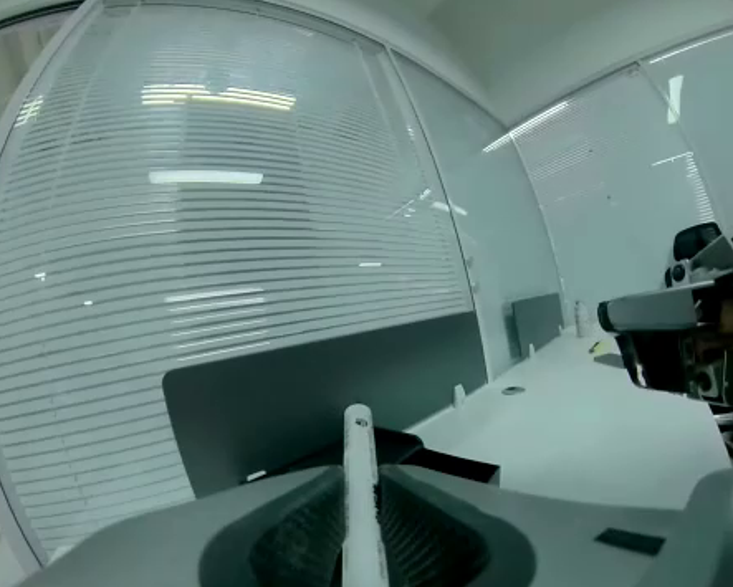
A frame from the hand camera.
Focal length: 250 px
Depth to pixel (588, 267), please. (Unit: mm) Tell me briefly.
Relative to the camera, pixel (588, 267) sits at a depth of 1374 mm.
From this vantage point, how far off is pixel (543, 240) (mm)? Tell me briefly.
Looking through the camera, pixel (543, 240) is about 1474 mm away.
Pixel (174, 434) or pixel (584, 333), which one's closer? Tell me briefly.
Between pixel (584, 333) and pixel (174, 434), the one more in the foreground is pixel (174, 434).
